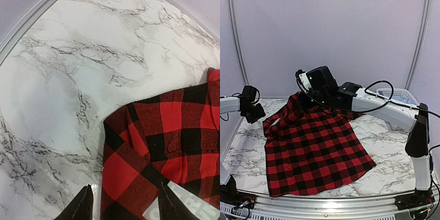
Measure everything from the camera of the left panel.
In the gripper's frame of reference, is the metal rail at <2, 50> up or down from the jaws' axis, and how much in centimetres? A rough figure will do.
10 up
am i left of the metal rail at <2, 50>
no
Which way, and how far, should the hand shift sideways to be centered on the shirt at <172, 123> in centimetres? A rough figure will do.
6 to the right
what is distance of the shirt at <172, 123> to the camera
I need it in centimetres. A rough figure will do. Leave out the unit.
20
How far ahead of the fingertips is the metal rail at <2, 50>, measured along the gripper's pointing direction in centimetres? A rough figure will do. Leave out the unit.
11
